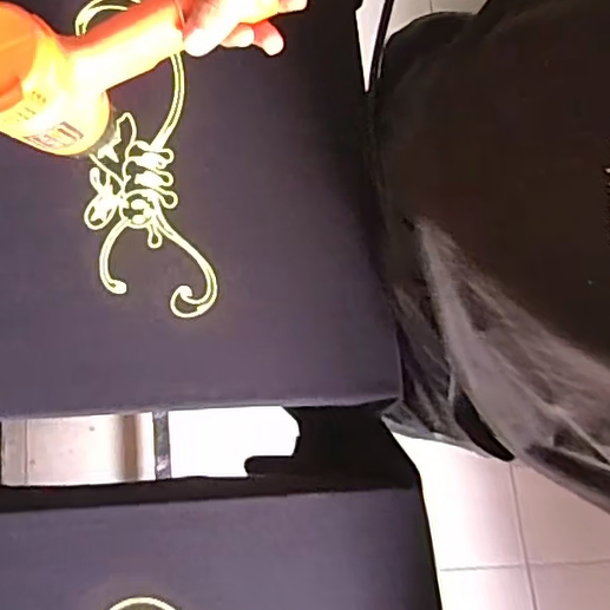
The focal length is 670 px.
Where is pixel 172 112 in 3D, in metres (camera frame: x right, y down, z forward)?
(-0.109, -0.158, 0.535)

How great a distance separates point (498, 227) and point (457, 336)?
92 mm

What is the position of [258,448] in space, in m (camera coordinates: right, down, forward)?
(-0.062, 0.156, 0.849)

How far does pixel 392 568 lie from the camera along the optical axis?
0.57 metres

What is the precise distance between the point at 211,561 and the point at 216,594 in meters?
0.02

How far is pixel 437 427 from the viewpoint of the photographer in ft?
2.03

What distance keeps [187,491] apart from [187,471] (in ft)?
0.93

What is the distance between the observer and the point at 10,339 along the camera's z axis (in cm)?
52.1

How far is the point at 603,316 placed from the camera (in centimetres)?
32.4

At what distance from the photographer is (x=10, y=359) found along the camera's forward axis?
521mm

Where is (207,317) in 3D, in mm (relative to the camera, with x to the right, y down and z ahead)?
(-80, 8, 551)

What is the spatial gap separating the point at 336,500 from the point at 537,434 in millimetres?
170

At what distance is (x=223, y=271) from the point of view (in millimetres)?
554

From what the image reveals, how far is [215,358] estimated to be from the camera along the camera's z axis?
55.3 centimetres

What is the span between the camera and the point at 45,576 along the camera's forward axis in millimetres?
519

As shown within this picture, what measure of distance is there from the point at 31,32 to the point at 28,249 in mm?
258

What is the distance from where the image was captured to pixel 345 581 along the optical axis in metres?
0.56
